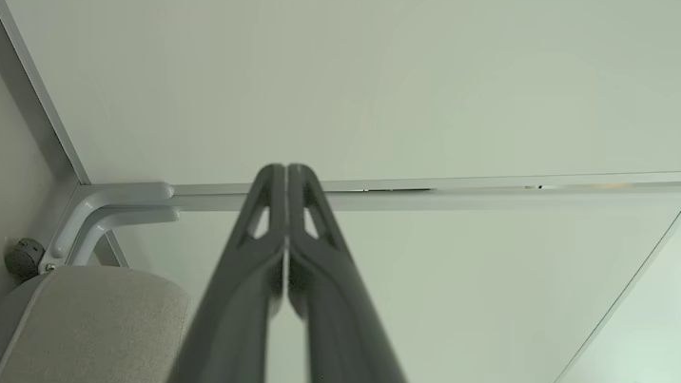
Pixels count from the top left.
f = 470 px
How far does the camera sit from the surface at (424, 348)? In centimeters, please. 125.6 cm, roughly.
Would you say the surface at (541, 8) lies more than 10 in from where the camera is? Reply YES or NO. YES
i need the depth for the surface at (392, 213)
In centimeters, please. It's 89.4 cm away.
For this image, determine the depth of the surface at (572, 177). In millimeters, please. Maybe 853 mm.
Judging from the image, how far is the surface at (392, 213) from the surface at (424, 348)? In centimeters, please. My estimate is 52.0 cm.
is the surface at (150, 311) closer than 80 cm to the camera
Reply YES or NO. YES
